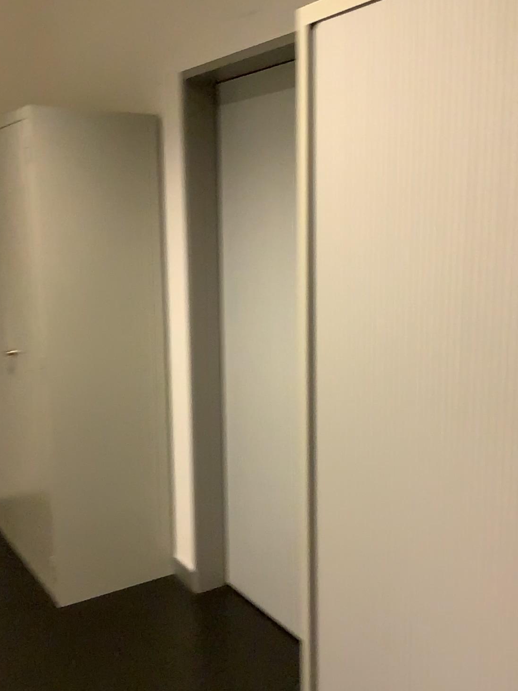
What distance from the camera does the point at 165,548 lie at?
3.19m

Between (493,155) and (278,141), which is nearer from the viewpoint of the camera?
(493,155)

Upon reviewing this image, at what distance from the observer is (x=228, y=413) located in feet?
9.66

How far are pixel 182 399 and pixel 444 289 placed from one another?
192 cm

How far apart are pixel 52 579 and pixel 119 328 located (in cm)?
104

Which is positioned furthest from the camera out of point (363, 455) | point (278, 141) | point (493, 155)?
point (278, 141)

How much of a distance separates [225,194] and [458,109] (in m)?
1.73

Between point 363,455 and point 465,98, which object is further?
point 363,455

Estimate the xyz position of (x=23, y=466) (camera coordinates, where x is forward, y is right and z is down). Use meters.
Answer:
(3.18, -0.99, 0.51)

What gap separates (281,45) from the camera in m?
2.23

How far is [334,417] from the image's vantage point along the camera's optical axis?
1.50 m

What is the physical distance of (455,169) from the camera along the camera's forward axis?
1.17 m

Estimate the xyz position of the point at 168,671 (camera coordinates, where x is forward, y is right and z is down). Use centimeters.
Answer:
(251, -30, 109)

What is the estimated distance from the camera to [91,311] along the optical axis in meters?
2.88

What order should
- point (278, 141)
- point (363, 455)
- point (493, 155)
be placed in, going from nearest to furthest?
point (493, 155)
point (363, 455)
point (278, 141)

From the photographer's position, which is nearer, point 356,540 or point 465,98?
point 465,98

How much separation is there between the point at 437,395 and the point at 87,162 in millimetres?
1952

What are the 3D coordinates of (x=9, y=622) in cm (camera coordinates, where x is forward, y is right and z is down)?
(280, -93, 103)

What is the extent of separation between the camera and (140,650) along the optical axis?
2.63 m

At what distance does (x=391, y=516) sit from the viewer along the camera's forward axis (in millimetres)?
1390

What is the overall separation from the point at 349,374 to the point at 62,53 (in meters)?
2.99

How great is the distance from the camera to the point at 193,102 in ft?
9.30

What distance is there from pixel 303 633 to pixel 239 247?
58.2 inches
